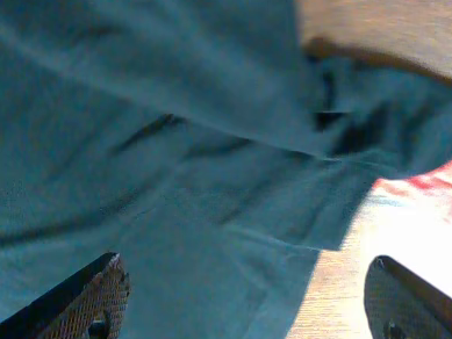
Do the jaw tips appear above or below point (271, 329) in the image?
Above
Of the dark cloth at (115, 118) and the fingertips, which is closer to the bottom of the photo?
The fingertips
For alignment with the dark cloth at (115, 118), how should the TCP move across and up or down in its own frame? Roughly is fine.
Left by 0.11 meters, then down by 0.05 meters
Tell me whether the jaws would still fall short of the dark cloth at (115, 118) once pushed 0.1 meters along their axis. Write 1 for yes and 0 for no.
1
